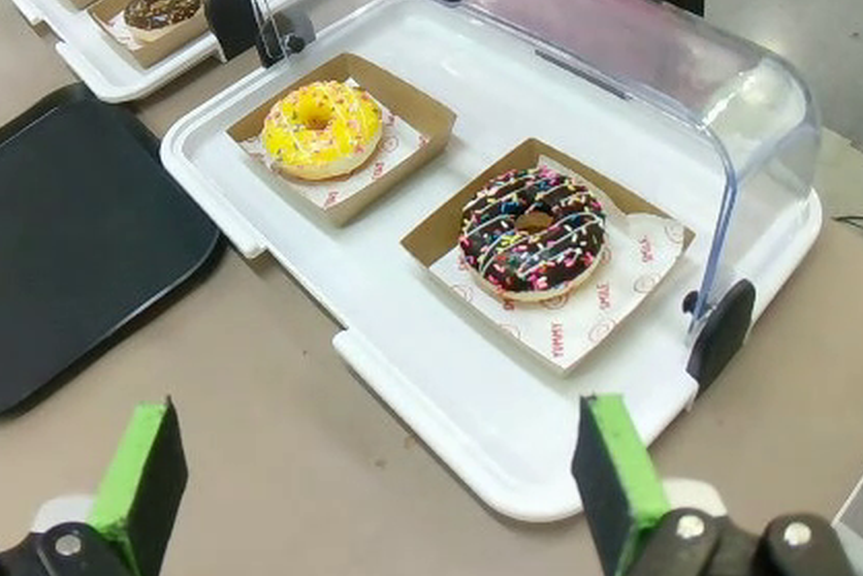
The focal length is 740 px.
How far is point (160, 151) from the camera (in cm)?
63.6
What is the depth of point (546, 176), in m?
0.467
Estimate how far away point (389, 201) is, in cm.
54.0
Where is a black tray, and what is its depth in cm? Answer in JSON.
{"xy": [56, 230], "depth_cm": 61.1}
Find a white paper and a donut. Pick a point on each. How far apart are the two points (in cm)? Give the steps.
White paper: at (566, 325), depth ≈ 43.3 cm
Donut: at (535, 226), depth ≈ 44.7 cm
Gap across the image ≈ 6.2 cm
Depth gap = 44.7 - 43.3 = 1.4 cm
Total distance = sqrt(gap across the image^2 + depth gap^2) = sqrt(6.2^2 + 1.4^2) = 6.4 cm
